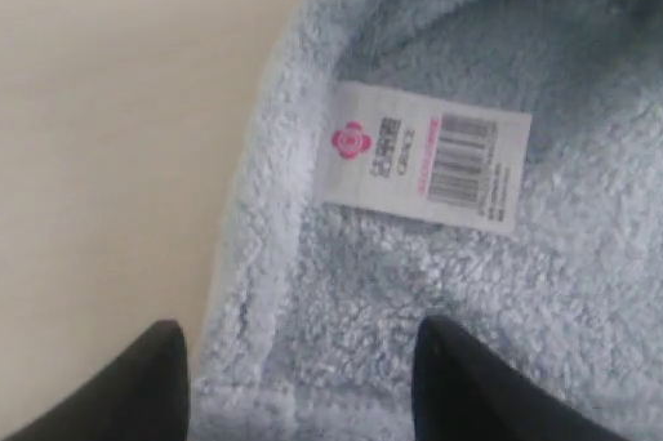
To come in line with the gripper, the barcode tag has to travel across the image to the left.
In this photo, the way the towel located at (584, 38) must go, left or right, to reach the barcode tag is left.
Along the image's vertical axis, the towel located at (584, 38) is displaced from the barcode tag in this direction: up.
